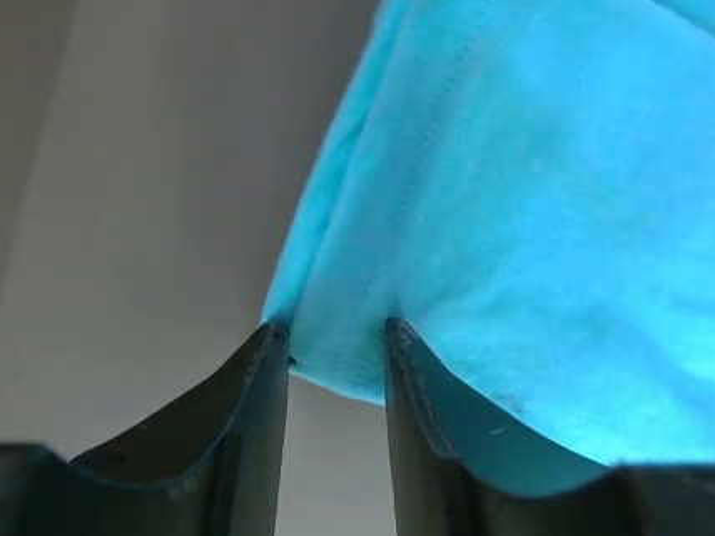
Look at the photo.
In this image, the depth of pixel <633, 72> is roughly 123mm.
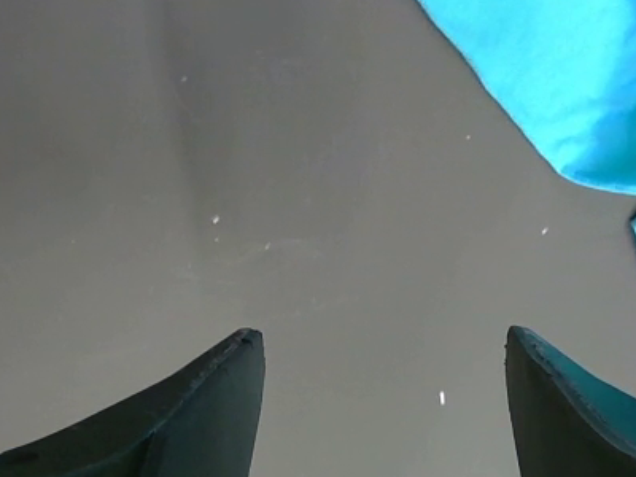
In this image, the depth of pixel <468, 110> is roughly 232mm.
